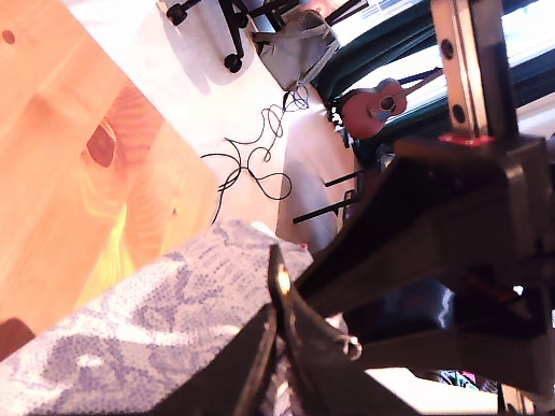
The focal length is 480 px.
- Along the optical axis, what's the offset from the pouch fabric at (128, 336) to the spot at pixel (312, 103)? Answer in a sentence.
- The front-to-back separation from the pouch fabric at (128, 336) back to the spot at pixel (312, 103) is 10.4 feet.
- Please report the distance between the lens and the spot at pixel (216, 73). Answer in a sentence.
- By my estimate, the spot at pixel (216, 73) is 7.5 feet from the camera.
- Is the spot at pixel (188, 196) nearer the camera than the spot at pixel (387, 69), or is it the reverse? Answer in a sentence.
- Between the spot at pixel (188, 196) and the spot at pixel (387, 69), the one closer to the camera is the spot at pixel (188, 196).
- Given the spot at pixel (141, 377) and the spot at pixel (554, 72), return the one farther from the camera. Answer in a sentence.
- Of the spot at pixel (141, 377) and the spot at pixel (554, 72), the more remote from the camera is the spot at pixel (554, 72).
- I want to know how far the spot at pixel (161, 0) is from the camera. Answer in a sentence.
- The spot at pixel (161, 0) is at a depth of 6.7 feet.
